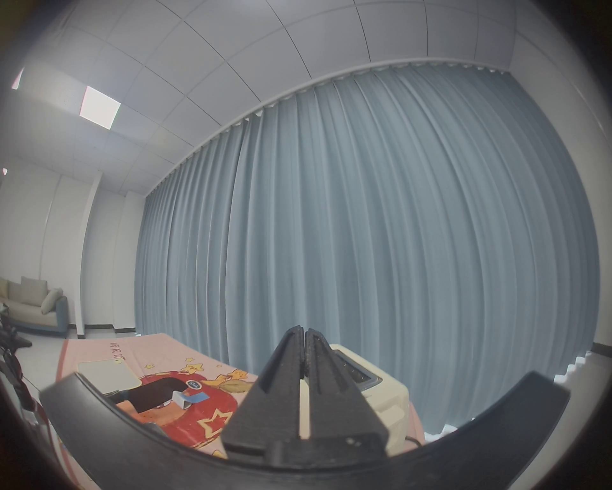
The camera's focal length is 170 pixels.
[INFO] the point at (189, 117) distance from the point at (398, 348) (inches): 112.9
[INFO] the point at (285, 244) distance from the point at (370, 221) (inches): 20.9
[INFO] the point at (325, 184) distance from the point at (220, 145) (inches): 60.4
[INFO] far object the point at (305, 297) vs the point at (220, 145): point at (220, 145)
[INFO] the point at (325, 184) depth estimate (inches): 39.3
